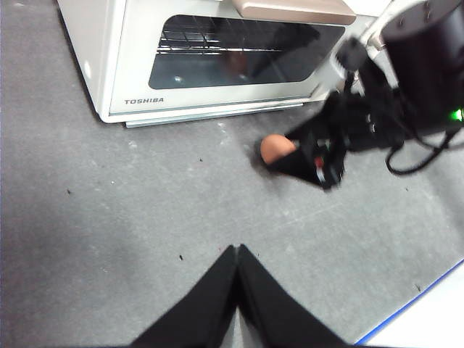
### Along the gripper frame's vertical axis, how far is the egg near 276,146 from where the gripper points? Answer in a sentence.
The TCP, moving up or down in gripper coordinates to center on the egg near 276,146, needs to go 39 mm down.

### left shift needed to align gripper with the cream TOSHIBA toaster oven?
yes

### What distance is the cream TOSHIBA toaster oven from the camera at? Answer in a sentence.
From the lens, the cream TOSHIBA toaster oven is about 293 mm away.

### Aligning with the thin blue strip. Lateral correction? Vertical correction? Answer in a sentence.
To center the thin blue strip on the tool axis, the gripper moves 165 mm right and 228 mm down.

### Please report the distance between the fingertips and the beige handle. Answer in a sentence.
The gap between the jaw tips and the beige handle is about 234 mm.

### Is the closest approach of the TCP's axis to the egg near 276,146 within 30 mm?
no

